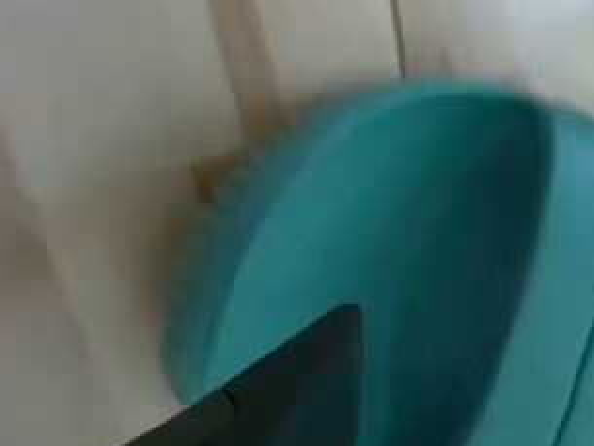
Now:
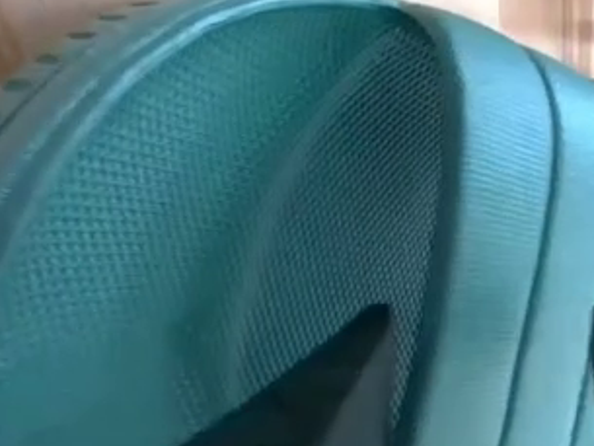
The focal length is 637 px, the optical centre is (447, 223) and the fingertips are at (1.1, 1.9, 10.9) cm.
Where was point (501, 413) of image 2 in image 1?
[563, 406]
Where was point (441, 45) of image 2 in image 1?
[544, 126]
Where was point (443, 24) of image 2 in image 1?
[550, 110]
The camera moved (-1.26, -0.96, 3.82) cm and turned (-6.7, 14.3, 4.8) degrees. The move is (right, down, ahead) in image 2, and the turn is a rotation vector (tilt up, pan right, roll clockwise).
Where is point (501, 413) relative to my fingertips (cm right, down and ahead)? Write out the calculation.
Match in image 1: (563, 406)
Lens distortion: small
With the camera's turn undone = (563, 406) rotated by (6.7, -14.3, -4.8) degrees = (413, 322)
Shift in y = 322 - 413 = -91 px
Pixels from centre = 322 - 223 = 99 px
Depth = (focal length · move down - pixels from centre · move ahead) / shift = (637 · (-0.96) - 99 · 3.82) / (-91) = (-611.52 - 378.18) / (-91) = -989.7 / (-91) = 10.9 cm
Right of the camera = (x - centre x) · depth / focal length = (501 - 447) · 10.9 / 637 = 0.9 cm
Down from the camera = (y - centre y) · depth / focal length = (413 - 223) · 10.9 / 637 = 3.3 cm
From the fingertips = (right, down, depth) - fingertips = (0.9, 3.3, 10.9) - (1.1, 1.9, 10.9) = (-0.2, 1.4, 0.0) cm
Between the fingers? maybe
